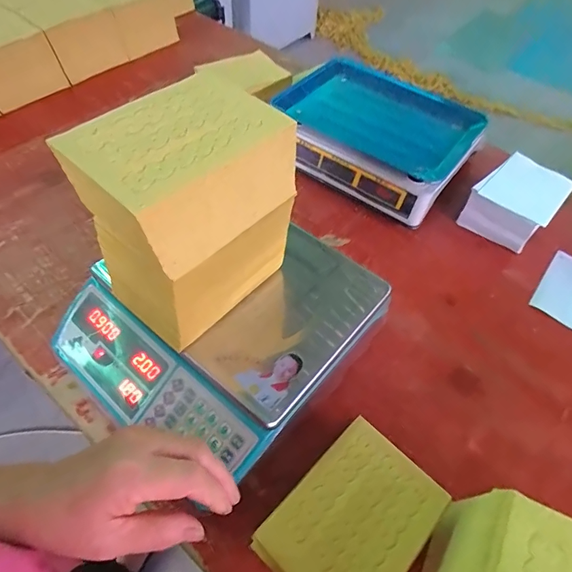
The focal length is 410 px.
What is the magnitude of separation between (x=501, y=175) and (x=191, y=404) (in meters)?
0.60

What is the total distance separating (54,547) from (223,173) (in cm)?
27.3

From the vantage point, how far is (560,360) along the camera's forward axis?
1.809 ft

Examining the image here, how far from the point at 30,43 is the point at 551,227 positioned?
3.374ft

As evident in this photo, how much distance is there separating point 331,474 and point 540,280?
47.5 centimetres

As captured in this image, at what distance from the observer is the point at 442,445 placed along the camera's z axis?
0.48m

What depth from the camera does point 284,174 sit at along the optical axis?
37.1 cm

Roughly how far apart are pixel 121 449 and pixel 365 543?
0.25 meters

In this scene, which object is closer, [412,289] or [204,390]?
[204,390]

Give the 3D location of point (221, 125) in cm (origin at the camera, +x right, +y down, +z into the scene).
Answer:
(-5.3, -13.4, 33.7)

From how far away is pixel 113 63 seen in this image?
948 millimetres

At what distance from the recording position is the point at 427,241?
68.5 centimetres

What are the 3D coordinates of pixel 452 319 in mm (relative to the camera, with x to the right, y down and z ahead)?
(240, 48, 584)

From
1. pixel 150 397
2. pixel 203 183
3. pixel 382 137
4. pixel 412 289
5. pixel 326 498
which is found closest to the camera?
pixel 203 183

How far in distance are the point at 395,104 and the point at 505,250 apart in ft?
1.07

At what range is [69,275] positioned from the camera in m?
0.59

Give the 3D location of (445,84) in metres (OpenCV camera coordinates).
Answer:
(0.998, -1.256, 2.528)

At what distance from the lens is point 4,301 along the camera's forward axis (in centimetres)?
57.1

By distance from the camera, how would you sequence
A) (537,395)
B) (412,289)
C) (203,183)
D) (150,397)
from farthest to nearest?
(412,289) > (537,395) > (150,397) > (203,183)

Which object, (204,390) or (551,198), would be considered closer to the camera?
(204,390)

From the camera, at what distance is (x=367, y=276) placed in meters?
0.48

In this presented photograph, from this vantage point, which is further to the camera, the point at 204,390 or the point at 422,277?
the point at 422,277

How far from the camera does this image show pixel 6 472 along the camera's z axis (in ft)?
0.92
